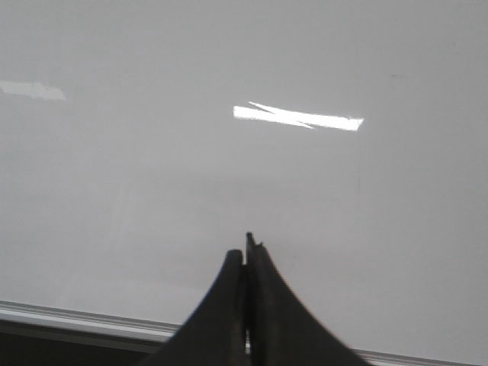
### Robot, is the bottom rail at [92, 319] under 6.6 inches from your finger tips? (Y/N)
N

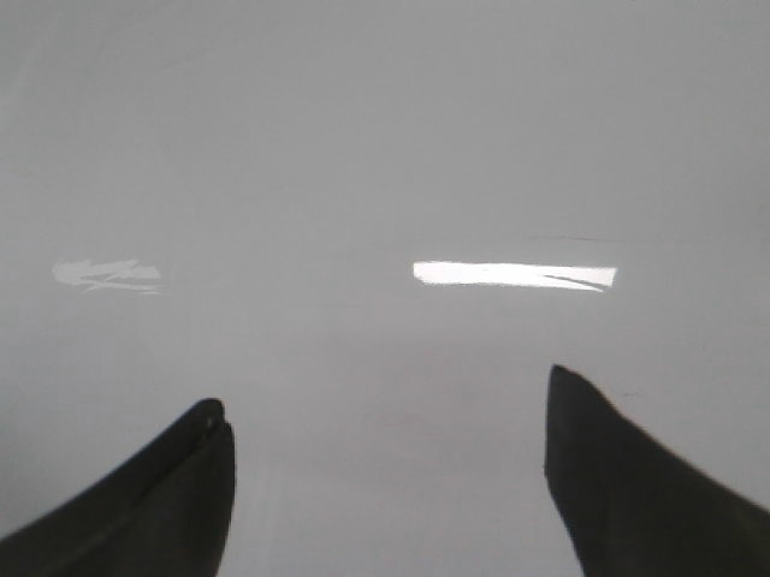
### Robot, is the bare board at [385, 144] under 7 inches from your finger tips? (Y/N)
N

